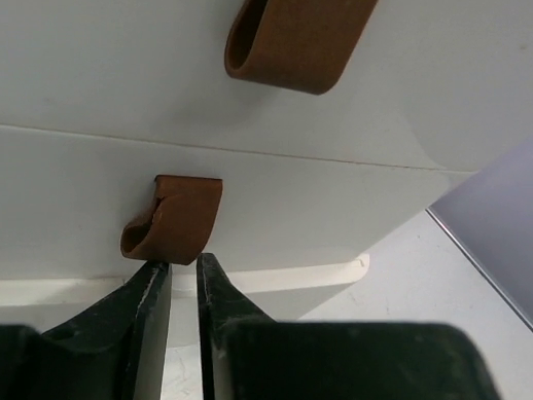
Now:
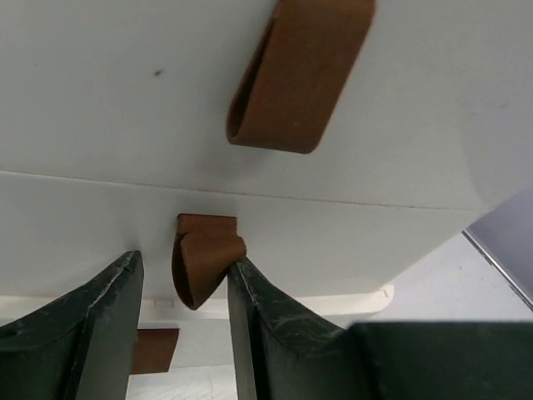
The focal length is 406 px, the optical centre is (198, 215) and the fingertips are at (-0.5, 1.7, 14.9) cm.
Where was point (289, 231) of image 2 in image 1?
[276, 195]
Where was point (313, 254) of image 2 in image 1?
[297, 221]
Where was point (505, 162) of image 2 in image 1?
[503, 116]
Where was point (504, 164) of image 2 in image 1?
[503, 118]
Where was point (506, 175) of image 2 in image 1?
[501, 131]
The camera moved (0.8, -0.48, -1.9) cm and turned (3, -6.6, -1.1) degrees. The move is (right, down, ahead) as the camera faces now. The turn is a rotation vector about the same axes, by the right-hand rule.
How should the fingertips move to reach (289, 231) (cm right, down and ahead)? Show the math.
Same point in image 1: (276, 195)
Lens distortion: small
With the camera's turn undone = (276, 195) rotated by (-3, 6.6, 1.1) degrees = (326, 218)
Shift in x = 326 - 289 = 37 px
Pixels from centre = 326 - 198 = 128 px
Depth = (focal length * move right - pixels from centre * move ahead) / shift = (406 * 0.8 - 128 * (-1.9)) / 37 = (324.8 - (-243.2)) / 37 = 568 / 37 = 15.4 cm
Right of the camera = (x - centre x) * depth / focal length = (289 - 198) * 15.4 / 406 = 3.5 cm
Down from the camera = (y - centre y) * depth / focal length = (231 - 215) * 15.4 / 406 = 0.6 cm
Offset = (right, down, depth) - fingertips = (3.5, 0.6, 15.4) - (-0.5, 1.7, 14.9) = (4.0, -1.1, 0.5) cm
If I closed now, would that point be between the fingertips? maybe
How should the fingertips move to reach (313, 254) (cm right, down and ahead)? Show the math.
Same point in image 1: (297, 221)
Lens distortion: small
With the camera's turn undone = (297, 221) rotated by (-3, 6.6, 1.1) degrees = (348, 245)
Shift in x = 348 - 313 = 35 px
Pixels from centre = 348 - 198 = 150 px
Depth = (focal length * move right - pixels from centre * move ahead) / shift = (406 * 0.8 - 150 * (-1.9)) / 35 = (324.8 - (-285)) / 35 = 609.8 / 35 = 17.4 cm
Right of the camera = (x - centre x) * depth / focal length = (313 - 198) * 17.4 / 406 = 4.9 cm
Down from the camera = (y - centre y) * depth / focal length = (254 - 215) * 17.4 / 406 = 1.7 cm
Offset = (right, down, depth) - fingertips = (4.9, 1.7, 17.4) - (-0.5, 1.7, 14.9) = (5.4, 0.0, 2.5) cm
If I closed now, would that point be between the fingertips? no
